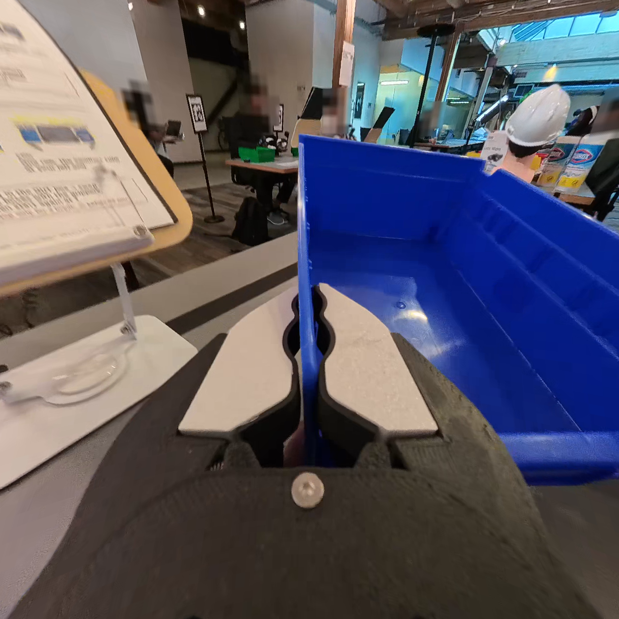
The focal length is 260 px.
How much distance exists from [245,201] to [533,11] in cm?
709.9

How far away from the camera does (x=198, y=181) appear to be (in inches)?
189.62

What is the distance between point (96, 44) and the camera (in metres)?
3.043

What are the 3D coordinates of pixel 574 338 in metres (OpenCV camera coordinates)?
(0.186, 0.021, 0.182)

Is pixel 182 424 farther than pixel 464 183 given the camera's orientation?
No

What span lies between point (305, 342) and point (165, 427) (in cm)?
5.0

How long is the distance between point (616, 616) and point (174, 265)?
2.452m

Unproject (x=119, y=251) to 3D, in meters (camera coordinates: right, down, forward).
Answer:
(-0.189, -0.057, 0.258)

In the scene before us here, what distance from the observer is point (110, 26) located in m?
3.078

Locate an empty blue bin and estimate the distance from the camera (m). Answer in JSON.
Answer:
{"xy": [452, 321], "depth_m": 0.245}

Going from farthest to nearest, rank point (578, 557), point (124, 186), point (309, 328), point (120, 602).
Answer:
point (124, 186)
point (578, 557)
point (309, 328)
point (120, 602)

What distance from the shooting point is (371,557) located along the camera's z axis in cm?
4.1

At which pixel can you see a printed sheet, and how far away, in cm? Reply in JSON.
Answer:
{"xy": [63, 157], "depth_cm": 25.9}

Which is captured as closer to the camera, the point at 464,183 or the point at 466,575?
the point at 466,575

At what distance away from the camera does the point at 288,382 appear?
0.247 feet

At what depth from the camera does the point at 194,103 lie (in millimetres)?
2529

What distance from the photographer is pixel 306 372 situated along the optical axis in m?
0.091

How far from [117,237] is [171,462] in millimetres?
265

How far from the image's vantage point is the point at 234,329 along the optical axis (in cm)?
9.6
